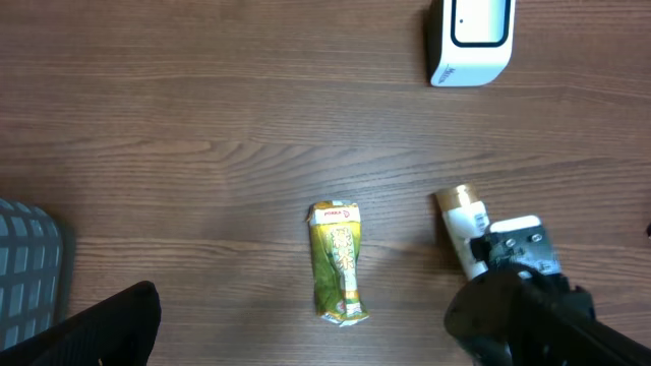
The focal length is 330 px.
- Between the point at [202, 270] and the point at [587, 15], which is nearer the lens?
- The point at [202, 270].
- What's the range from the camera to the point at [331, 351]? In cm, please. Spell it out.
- Thirty-nine centimetres.
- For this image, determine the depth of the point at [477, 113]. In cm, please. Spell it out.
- Forty-five centimetres.
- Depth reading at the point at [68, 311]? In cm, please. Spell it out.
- Thirty-eight centimetres.
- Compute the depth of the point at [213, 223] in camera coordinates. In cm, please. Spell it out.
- Forty centimetres.
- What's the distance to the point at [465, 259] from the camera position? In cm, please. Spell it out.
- Thirty-seven centimetres.
